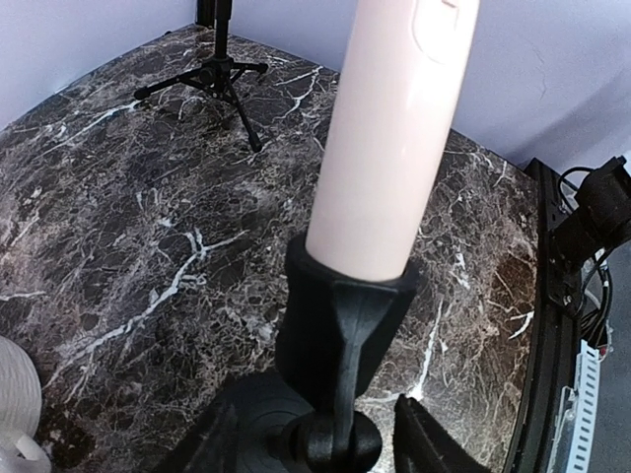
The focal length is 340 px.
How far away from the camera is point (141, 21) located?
478 millimetres

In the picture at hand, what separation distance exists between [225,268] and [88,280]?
0.123m

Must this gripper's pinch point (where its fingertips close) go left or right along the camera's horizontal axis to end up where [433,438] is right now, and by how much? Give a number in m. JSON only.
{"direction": "right", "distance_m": 0.027}

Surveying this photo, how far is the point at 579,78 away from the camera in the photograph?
0.373m

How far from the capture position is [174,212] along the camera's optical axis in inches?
11.90

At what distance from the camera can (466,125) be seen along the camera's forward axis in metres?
0.540

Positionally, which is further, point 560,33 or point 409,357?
point 560,33

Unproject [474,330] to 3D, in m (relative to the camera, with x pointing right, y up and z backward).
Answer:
(0.160, -0.089, -0.289)

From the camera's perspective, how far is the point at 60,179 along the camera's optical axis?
0.972 ft

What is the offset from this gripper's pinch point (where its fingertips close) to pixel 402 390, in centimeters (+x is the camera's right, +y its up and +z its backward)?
(7.4, -6.9, -15.4)

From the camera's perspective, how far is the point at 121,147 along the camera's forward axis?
0.337m

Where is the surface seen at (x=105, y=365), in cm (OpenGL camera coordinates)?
(-15.2, -9.6, -21.2)

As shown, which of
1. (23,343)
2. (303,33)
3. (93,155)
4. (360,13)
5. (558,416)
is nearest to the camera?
(360,13)

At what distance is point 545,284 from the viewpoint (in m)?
0.330

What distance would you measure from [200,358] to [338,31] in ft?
1.870

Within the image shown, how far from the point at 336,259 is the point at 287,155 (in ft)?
0.993

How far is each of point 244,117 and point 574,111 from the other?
523 millimetres

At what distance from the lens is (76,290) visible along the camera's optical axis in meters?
0.239

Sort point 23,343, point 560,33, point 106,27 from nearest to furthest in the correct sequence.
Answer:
point 23,343 → point 560,33 → point 106,27

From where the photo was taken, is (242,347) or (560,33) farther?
(560,33)

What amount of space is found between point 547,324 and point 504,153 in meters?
0.351

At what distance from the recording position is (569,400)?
0.253m

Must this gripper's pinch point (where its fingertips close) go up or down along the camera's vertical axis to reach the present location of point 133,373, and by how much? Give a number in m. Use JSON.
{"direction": "down", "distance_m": 0.047}

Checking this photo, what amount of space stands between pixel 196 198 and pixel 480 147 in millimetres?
429

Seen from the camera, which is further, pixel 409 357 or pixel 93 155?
pixel 93 155

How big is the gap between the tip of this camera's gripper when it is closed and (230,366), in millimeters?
160

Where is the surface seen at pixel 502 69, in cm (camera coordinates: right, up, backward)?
(31.6, 27.3, -43.8)
